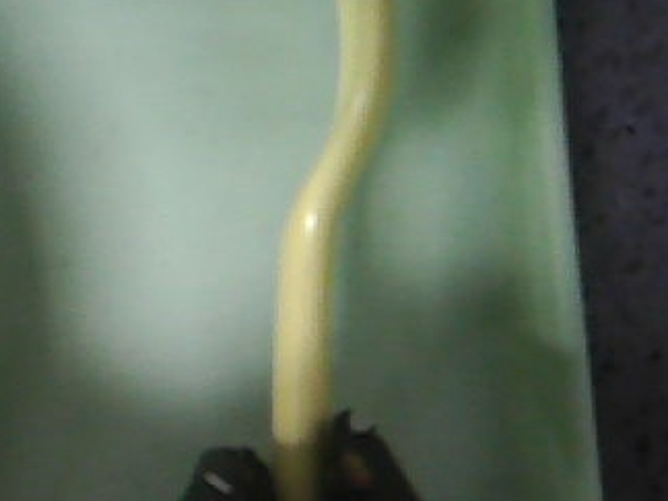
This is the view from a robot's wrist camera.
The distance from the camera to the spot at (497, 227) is 14.3 cm.
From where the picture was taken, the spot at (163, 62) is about 14.5 cm away.
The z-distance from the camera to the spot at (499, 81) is 14.3 cm.
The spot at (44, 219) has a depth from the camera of 14.4 cm.
